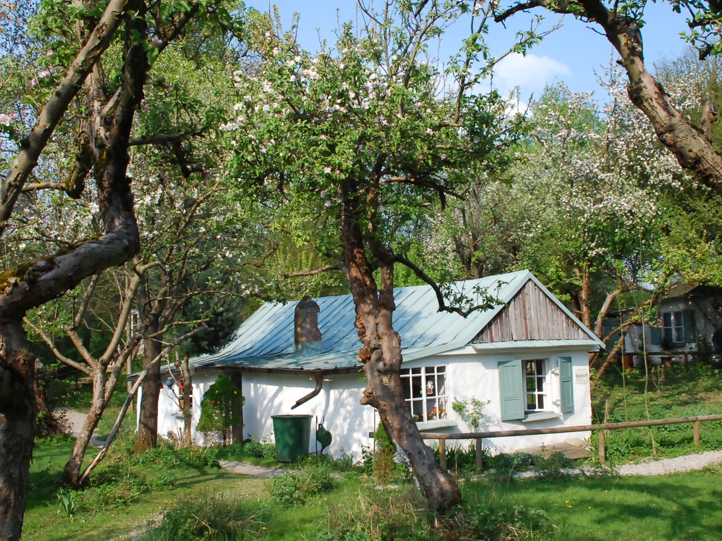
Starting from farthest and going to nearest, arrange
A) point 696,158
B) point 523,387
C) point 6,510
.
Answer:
1. point 523,387
2. point 696,158
3. point 6,510

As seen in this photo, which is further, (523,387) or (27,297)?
(523,387)

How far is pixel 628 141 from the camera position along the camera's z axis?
24.3 metres

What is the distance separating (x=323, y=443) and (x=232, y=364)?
14.4ft

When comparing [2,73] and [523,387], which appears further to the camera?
[523,387]

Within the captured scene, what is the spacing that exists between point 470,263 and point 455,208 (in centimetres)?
336

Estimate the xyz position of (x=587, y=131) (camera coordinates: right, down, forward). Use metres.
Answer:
(8.36, -5.15, 25.61)

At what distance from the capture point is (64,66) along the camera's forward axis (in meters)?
5.65

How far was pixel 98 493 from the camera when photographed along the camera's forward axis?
11965mm

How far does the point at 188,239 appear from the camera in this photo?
1312 cm

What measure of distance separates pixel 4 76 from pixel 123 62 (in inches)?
307

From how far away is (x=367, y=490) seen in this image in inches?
411

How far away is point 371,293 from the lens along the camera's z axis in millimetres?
9456

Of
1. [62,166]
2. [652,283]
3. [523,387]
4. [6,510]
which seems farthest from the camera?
[652,283]

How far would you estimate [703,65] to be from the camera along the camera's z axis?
2755 cm

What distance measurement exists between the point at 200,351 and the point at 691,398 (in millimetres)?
16079

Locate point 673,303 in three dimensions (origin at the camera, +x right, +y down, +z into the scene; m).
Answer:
(15.60, 1.62, 34.60)

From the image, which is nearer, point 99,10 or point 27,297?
point 27,297

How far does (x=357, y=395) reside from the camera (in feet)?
52.5

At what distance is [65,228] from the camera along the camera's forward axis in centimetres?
1203

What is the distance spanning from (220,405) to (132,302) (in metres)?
6.95

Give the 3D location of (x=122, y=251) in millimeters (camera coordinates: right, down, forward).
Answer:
(-1418, -115, 4217)

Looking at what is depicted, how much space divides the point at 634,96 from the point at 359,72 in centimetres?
452
